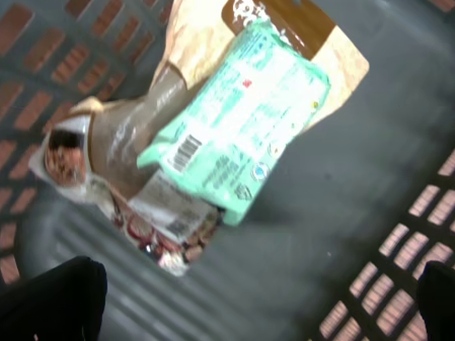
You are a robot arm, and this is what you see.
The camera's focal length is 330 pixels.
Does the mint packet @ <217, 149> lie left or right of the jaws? Left.
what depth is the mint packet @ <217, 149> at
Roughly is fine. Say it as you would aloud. Twenty-one centimetres.
